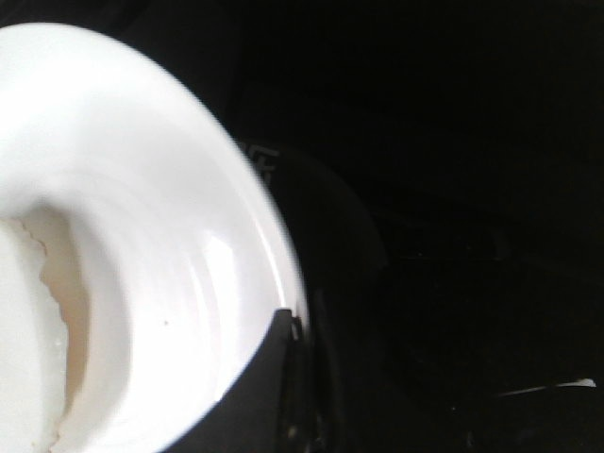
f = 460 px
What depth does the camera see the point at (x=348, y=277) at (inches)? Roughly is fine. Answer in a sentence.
Along the camera's viewing axis, the point at (x=348, y=277) is 7 inches out.
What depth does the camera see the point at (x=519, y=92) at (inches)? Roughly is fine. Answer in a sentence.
Along the camera's viewing axis, the point at (x=519, y=92) is 7 inches out.
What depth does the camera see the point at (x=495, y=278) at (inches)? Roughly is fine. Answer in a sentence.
Along the camera's viewing axis, the point at (x=495, y=278) is 6 inches out.
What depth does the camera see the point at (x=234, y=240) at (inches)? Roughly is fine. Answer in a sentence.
Along the camera's viewing axis, the point at (x=234, y=240) is 5 inches out.
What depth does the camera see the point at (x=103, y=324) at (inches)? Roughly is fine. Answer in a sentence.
Along the camera's viewing axis, the point at (x=103, y=324) is 6 inches out.
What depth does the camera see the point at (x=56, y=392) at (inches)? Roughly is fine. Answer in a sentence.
Along the camera's viewing axis, the point at (x=56, y=392) is 6 inches out.
